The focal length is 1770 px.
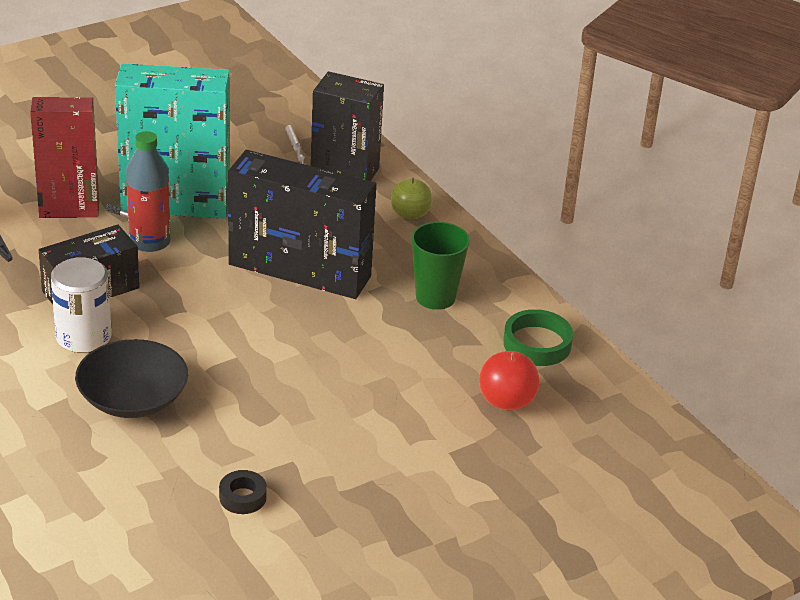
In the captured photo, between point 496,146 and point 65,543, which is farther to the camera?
point 496,146

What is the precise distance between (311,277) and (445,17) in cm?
215.7

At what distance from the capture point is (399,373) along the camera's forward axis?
237.0 cm

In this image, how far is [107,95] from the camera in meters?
2.879

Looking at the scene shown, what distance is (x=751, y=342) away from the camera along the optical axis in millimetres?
3544

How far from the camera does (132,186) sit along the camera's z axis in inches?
98.03

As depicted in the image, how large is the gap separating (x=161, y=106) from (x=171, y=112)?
0.054 feet

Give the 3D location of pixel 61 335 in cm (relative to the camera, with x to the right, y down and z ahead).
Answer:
(-44.9, 4.7, 235.4)

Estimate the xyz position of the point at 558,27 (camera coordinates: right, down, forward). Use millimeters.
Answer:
(404, -694, 4517)

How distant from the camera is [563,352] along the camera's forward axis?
240.0 cm

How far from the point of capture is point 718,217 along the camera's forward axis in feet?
12.745

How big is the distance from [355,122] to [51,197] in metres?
0.460

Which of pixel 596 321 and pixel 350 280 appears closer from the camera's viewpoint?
pixel 350 280

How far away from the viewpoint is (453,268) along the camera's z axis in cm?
243.4

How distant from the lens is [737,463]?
2267 millimetres

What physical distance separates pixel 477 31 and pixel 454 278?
6.990ft

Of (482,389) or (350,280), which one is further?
(350,280)
